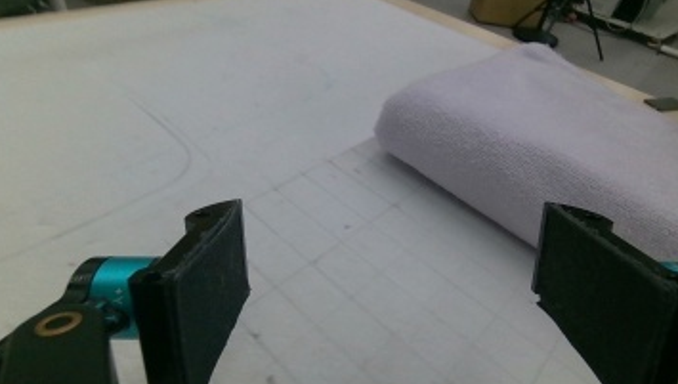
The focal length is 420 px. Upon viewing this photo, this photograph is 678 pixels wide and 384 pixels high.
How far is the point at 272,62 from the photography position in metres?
0.328

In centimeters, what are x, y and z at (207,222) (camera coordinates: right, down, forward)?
(-2.8, 0.7, 8.8)

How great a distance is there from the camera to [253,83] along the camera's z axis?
0.297m

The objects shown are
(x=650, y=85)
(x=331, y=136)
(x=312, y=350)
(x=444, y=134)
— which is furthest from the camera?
(x=650, y=85)

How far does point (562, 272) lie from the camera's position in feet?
0.288

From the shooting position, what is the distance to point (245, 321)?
0.156 m

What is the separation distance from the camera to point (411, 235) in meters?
0.201

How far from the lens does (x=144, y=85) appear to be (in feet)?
0.909

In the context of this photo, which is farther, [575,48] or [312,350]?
[575,48]

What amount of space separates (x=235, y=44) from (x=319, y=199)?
7.66 inches

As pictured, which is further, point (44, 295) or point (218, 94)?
point (218, 94)

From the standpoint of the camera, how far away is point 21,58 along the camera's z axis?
11.20 inches

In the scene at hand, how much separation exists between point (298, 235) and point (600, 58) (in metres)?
2.769

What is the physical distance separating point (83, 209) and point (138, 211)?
0.077 ft

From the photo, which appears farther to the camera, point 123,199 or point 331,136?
point 331,136

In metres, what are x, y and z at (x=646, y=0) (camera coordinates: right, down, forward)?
(2.036, -1.264, 2.713)

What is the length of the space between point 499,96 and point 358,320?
0.153 m

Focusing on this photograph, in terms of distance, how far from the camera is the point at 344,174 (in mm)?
231

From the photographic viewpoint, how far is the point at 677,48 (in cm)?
263.0

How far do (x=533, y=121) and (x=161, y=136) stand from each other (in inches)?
7.99

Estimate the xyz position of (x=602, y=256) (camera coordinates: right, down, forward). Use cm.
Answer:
(5.0, 1.2, 7.6)

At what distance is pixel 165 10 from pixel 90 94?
0.517 feet

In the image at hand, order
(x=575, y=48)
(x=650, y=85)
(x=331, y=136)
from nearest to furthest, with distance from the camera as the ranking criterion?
(x=331, y=136) → (x=650, y=85) → (x=575, y=48)
